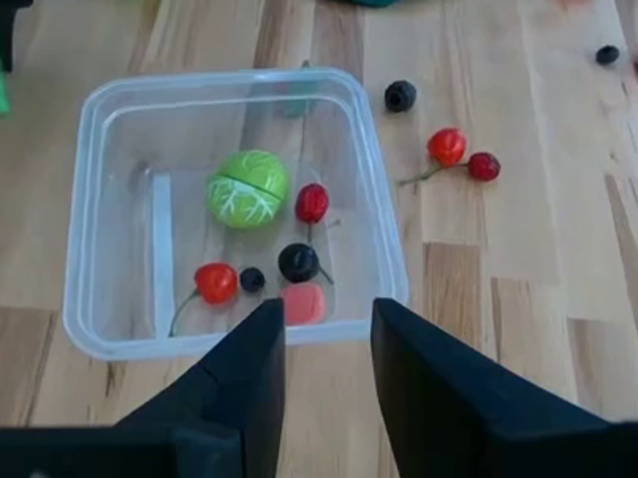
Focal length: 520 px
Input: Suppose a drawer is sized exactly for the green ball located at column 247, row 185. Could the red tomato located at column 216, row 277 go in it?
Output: yes
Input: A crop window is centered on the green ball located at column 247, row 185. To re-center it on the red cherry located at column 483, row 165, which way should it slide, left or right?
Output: right
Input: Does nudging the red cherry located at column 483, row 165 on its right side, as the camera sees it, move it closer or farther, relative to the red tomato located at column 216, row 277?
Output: closer
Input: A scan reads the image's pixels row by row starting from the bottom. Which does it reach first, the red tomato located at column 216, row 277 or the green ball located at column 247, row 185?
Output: the red tomato
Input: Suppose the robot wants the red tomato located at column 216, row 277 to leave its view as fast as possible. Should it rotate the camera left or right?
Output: right
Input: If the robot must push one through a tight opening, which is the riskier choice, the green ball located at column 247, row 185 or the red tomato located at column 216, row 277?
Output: the green ball
